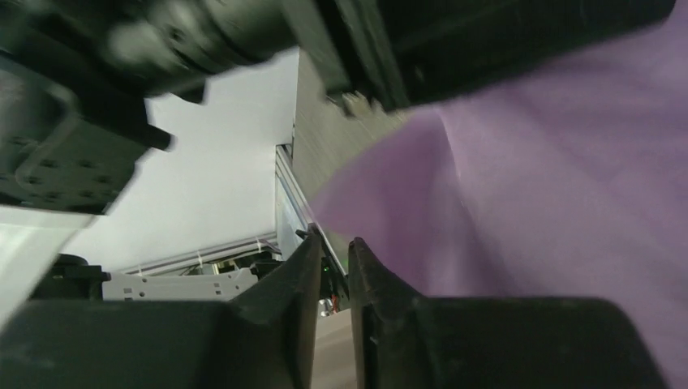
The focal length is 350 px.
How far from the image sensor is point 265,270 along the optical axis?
1.799 ft

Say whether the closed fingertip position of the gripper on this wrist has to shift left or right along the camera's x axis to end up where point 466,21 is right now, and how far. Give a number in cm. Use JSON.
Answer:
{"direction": "right", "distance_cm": 4.1}

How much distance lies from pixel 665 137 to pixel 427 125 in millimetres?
156

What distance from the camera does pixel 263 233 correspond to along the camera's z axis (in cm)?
92.2

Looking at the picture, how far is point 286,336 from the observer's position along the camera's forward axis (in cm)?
5.6

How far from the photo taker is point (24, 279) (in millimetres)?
230

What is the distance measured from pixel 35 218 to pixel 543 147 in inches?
11.03

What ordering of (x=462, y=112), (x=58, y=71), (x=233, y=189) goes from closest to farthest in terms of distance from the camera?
(x=58, y=71), (x=462, y=112), (x=233, y=189)

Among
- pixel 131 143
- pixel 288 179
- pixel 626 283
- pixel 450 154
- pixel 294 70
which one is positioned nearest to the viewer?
pixel 131 143

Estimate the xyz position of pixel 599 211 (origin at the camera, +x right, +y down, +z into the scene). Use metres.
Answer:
(0.135, 0.007, 0.181)

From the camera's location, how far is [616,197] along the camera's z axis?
17.2cm

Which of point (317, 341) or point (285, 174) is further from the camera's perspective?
point (285, 174)

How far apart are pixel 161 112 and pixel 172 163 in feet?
0.363

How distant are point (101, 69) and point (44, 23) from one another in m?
0.023

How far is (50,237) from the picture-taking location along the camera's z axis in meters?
0.200

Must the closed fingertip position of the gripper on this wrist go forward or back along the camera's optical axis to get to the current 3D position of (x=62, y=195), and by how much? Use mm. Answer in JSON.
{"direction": "forward", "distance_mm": 23}

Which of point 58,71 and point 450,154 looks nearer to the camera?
point 58,71

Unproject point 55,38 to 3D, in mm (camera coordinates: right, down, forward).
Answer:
(-112, -63, 137)

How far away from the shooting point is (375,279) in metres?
0.092

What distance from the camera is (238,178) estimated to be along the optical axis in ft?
2.491

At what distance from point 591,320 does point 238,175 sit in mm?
763

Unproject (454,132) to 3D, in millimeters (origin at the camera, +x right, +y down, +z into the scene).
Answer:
(86, -49, 261)

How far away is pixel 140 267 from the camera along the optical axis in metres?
0.807

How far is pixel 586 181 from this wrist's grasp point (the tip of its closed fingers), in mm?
140

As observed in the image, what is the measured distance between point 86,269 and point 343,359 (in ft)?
1.021

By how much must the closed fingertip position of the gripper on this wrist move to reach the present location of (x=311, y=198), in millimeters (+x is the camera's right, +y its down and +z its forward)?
(-45, -18, 459)

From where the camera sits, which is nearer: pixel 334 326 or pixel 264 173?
pixel 334 326
